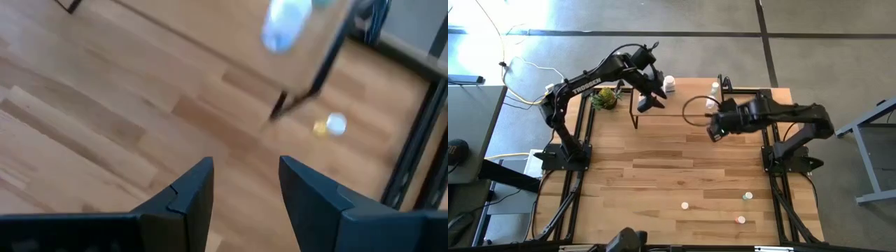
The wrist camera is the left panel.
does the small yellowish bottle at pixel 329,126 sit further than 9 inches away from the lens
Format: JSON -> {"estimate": true}
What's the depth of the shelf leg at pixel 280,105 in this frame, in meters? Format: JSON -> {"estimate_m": 0.394}
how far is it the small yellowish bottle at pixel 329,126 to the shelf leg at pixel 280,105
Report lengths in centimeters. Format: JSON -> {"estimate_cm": 9.2}
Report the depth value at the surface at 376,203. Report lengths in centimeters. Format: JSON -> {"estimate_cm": 6.3}
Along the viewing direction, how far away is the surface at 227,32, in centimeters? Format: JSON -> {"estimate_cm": 24.7}
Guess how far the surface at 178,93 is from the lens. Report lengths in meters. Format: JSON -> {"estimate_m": 0.387}
